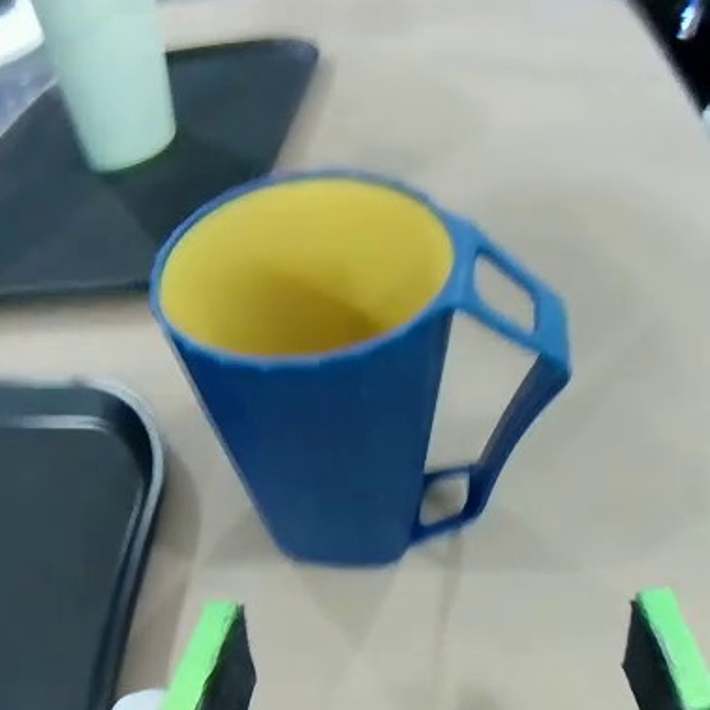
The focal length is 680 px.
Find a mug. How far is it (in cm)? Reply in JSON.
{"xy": [308, 292], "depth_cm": 21.2}
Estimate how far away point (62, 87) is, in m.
0.359
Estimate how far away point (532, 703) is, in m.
0.207
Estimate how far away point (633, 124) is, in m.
0.443
